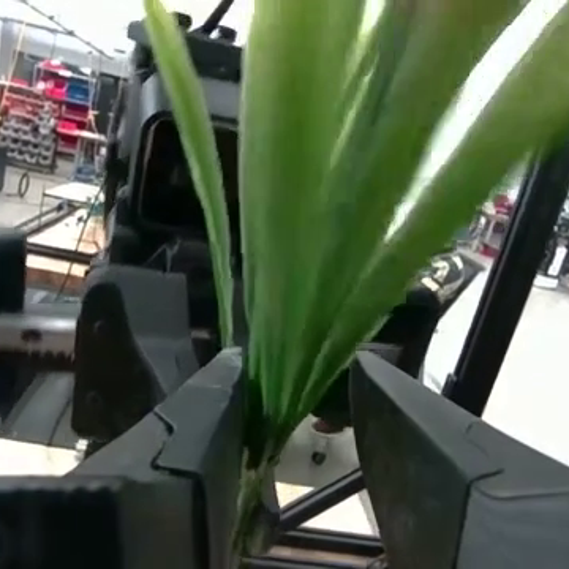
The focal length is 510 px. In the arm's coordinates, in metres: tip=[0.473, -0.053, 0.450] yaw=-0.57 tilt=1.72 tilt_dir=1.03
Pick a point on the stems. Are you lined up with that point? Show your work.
Stems: pixel (278, 318)
Where the gripper would land if it went straight down: (271, 509)
Gap right in the image ≈ -0.011 m
Gap up in the image ≈ -0.019 m, ignoring height (the point only appears above the landing spot because of the viewpoint)
Image right, in the arm's axes = (cos(yaw), sin(yaw)) = (cos(-0.57), sin(-0.57)) = (0.842, -0.540)
Image up, in the arm's axes = (-sin(yaw), cos(yaw)) = (0.540, 0.842)
Move = gap right × image right + gap up × image up = -0.011 × (0.842, -0.540) + (-0.019) × (0.540, 0.842) = (-0.020, -0.010) m
Goal = tip + move = (0.473, -0.053) + (-0.020, -0.010) = (0.453, -0.063) m
Distance to move = √((-0.020)² + (-0.010)²) = 0.022 m
Lined up (within 0.02 m)? 0.022 ≥ 0.02, so no
